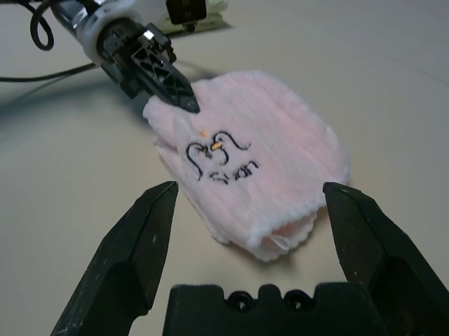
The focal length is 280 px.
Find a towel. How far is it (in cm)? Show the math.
Pixel: (280, 141)
Edges: (186, 197), (314, 112)
Size in pixels = sqrt((314 - 186)^2 + (197 - 112)^2) = 154 px
Real size ≈ 13.9 cm
Depth = focal length * real size / size in pixels = 280 * 13.9 / 154 = 25.3 cm
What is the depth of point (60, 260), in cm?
18.5
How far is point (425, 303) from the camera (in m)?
0.066
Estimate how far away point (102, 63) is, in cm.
27.9
